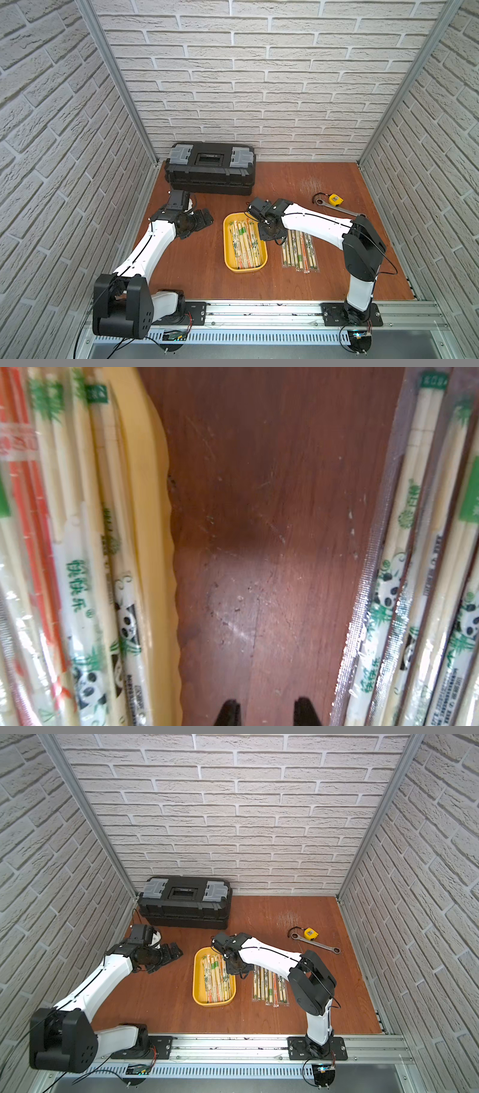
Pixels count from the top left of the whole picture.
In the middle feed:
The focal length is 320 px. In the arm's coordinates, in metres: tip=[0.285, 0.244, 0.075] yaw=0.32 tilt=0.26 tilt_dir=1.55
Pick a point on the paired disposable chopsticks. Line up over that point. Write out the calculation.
Paired disposable chopsticks: at (27, 553)
Spot straight below the gripper: (264, 622)
Gap right in the image ≈ -0.091 m
Gap up in the image ≈ 0.038 m
Image right, in the arm's axes = (cos(yaw), sin(yaw)) = (cos(0.32), sin(0.32)) = (0.949, 0.315)
Image up, in the arm's axes = (-sin(yaw), cos(yaw)) = (-0.315, 0.949)
Move = gap right * image right + gap up * image up = -0.091 * (0.949, 0.315) + 0.038 * (-0.315, 0.949) = (-0.098, 0.007) m
New position = tip + move = (0.285, 0.244) + (-0.098, 0.007) = (0.187, 0.251) m
Length of the move = sqrt((-0.098)^2 + 0.007^2) = 0.098 m
Lined up before the move (within 0.02 m)? 0.098 >= 0.02, so no
